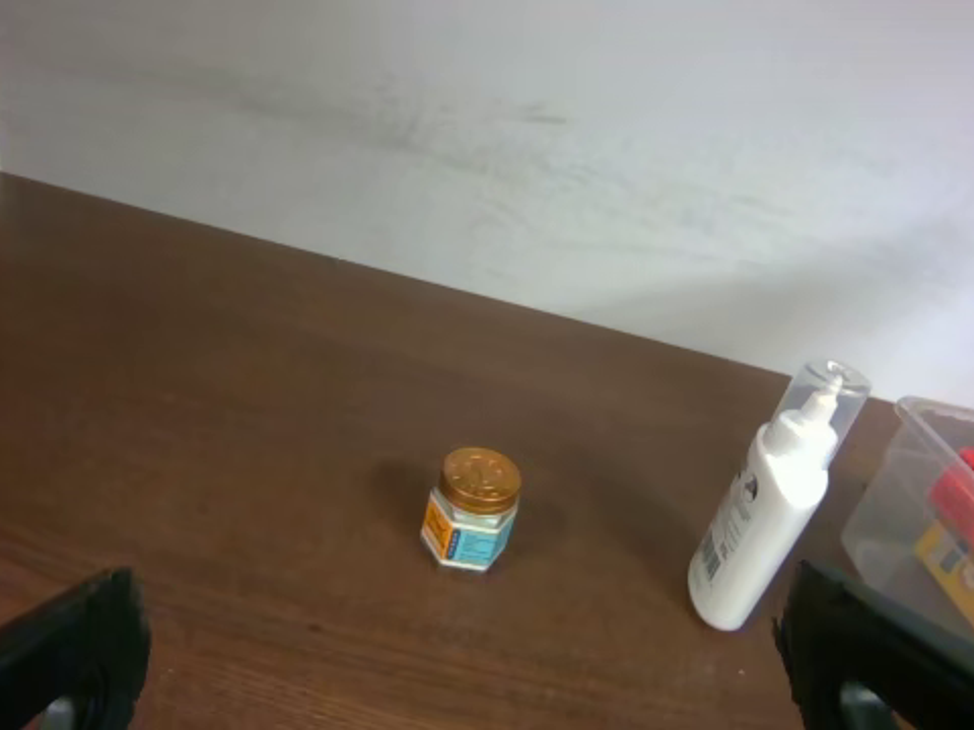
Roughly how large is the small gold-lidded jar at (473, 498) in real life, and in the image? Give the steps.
Actual size ≈ 5.9 cm
Edges: (457, 566), (486, 450)
Size in pixels = √((486 - 457)² + (566 - 450)²) = 120 px
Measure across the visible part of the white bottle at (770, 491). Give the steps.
Actual size ≈ 3.5 cm
Edges: (738, 475), (810, 512)
Size in pixels = √((810 - 738)² + (512 - 475)²) = 81 px
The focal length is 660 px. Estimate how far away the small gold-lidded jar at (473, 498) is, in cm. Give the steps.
Distance = focal length × actual size / size in pixels = 660 × 5.9 / 120 = 32.5 cm
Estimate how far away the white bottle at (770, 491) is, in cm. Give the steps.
Distance = focal length × actual size / size in pixels = 660 × 3.5 / 81 = 28.5 cm
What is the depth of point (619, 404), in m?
0.512
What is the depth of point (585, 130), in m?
0.564
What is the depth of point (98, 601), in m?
0.083
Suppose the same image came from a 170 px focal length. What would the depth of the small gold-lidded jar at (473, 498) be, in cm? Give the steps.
Distance = focal length × actual size / size in pixels = 170 × 5.9 / 120 = 8.4 cm
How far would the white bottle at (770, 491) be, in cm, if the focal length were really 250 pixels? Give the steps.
Distance = focal length × actual size / size in pixels = 250 × 3.5 / 81 = 10.8 cm
